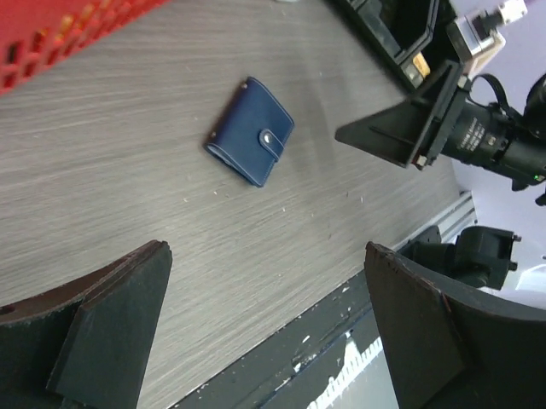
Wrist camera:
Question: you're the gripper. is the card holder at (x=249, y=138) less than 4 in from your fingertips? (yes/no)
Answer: No

